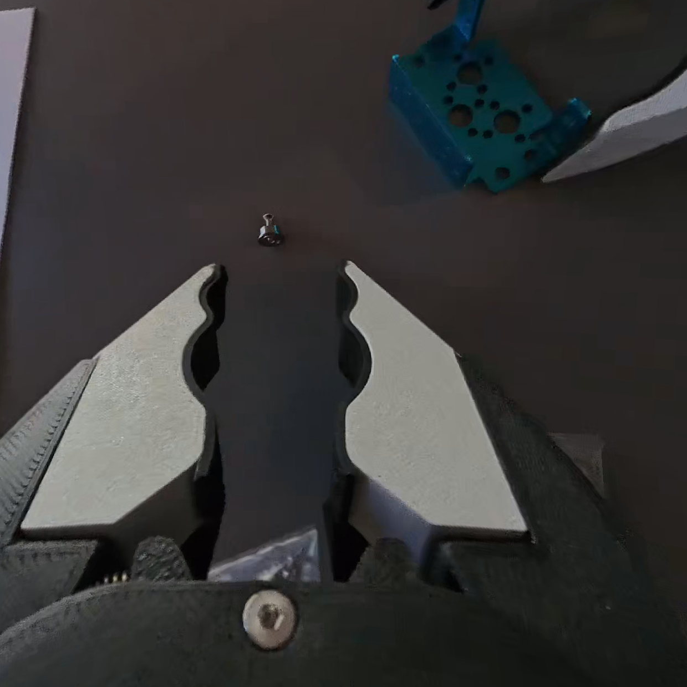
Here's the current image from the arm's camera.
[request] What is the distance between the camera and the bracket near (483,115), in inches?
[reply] 5.9in
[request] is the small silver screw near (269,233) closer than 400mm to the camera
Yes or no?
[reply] yes
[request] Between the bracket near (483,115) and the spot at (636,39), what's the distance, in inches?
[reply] 2.0in
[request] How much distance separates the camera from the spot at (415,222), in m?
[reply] 0.156m
